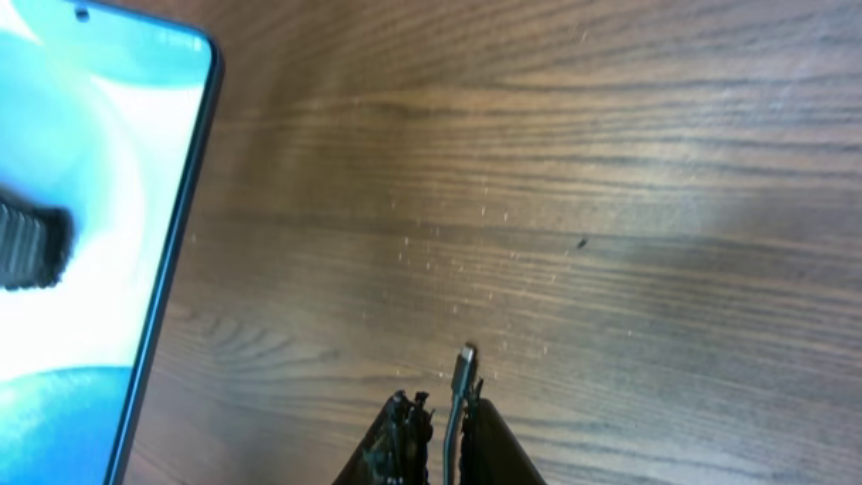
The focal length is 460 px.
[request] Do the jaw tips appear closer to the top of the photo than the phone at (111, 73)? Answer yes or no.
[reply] no
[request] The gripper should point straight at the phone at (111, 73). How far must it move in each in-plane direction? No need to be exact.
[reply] 9 centimetres left, then 6 centimetres up
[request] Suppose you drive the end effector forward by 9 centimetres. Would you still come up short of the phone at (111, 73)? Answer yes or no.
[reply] no
